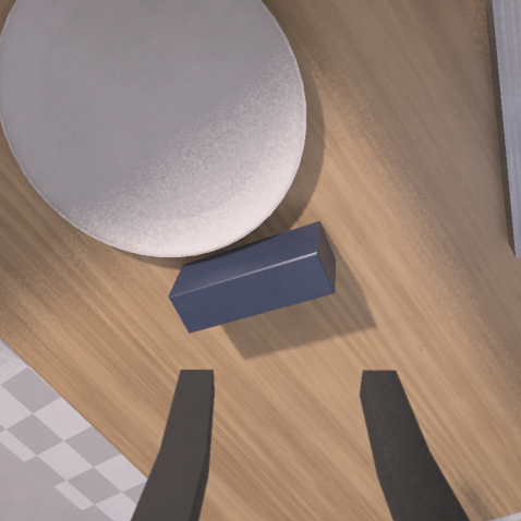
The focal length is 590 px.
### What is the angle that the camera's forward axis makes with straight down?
31°

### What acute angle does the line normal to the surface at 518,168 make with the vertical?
0°

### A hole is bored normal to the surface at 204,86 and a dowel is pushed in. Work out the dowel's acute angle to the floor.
90°

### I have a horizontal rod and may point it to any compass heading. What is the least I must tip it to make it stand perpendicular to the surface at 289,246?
0°

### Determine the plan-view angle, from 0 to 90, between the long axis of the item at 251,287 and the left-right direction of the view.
23°

